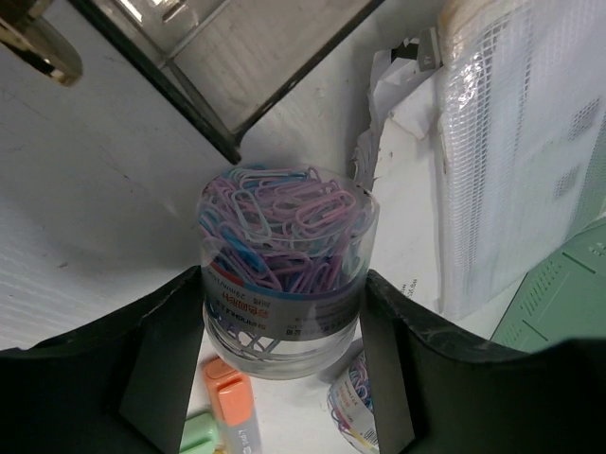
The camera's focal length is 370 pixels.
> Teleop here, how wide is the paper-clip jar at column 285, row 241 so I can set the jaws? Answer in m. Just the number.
0.051
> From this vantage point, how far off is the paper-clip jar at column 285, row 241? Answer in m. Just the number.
0.103
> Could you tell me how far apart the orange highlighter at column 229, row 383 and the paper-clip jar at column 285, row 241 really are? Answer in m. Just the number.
0.115
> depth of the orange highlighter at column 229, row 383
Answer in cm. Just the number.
18.6
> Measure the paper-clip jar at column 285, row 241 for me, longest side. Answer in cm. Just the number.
7.2
